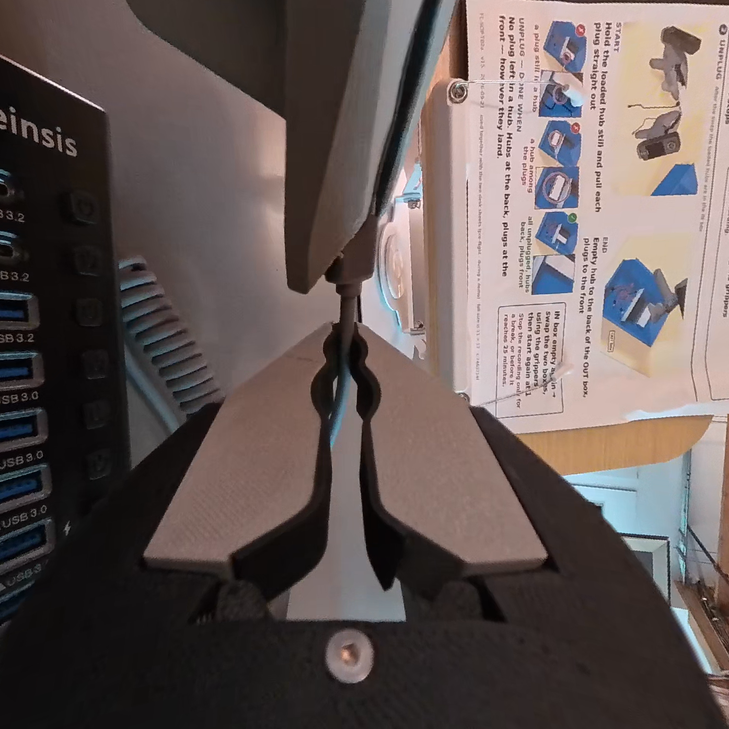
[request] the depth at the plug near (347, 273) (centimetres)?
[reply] About 11.1 cm
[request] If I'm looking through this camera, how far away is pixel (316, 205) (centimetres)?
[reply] About 8.8 cm
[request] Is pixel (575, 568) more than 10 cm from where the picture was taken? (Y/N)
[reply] N
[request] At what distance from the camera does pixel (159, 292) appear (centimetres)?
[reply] About 14.7 cm
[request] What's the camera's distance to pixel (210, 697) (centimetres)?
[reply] About 4.5 cm
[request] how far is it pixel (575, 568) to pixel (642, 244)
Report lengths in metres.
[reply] About 0.318 m
